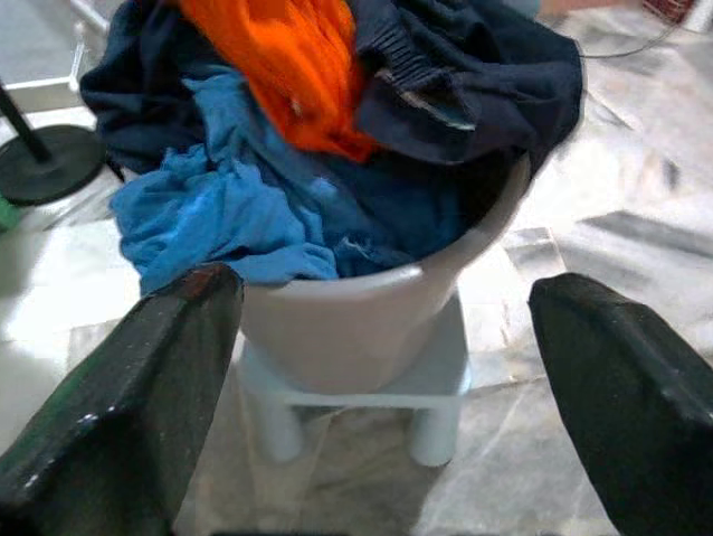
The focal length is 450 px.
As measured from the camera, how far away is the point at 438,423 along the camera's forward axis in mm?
669

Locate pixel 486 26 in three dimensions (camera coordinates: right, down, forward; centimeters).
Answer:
(11.3, -21.0, 39.7)

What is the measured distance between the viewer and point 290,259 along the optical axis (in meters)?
0.302

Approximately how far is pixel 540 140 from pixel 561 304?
0.240 metres

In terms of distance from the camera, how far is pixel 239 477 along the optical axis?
78.8 centimetres

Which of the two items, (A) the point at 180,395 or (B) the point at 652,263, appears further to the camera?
(B) the point at 652,263

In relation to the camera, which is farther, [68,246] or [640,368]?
[68,246]

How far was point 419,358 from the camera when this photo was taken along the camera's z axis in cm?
58.9

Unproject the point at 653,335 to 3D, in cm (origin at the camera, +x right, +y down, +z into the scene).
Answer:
(4.5, 1.0, 6.9)

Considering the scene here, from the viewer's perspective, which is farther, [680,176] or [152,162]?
[680,176]

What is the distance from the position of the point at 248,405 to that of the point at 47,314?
48.7 centimetres

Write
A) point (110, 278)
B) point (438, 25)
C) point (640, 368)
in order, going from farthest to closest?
1. point (110, 278)
2. point (438, 25)
3. point (640, 368)

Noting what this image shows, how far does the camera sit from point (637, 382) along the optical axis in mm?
66

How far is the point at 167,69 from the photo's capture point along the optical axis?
1.129 ft

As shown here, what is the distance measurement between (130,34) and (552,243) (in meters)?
0.954

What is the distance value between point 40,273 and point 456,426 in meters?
0.943

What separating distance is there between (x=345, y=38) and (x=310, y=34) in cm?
3.4

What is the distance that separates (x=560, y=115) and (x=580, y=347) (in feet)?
0.840

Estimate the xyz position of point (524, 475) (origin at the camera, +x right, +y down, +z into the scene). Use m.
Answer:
(0.286, 0.353, 0.781)

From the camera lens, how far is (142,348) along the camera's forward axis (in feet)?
0.214

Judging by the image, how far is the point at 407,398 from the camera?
581 millimetres

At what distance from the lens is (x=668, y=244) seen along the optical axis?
106.5 cm

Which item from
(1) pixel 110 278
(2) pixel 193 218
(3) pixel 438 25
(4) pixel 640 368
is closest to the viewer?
(4) pixel 640 368
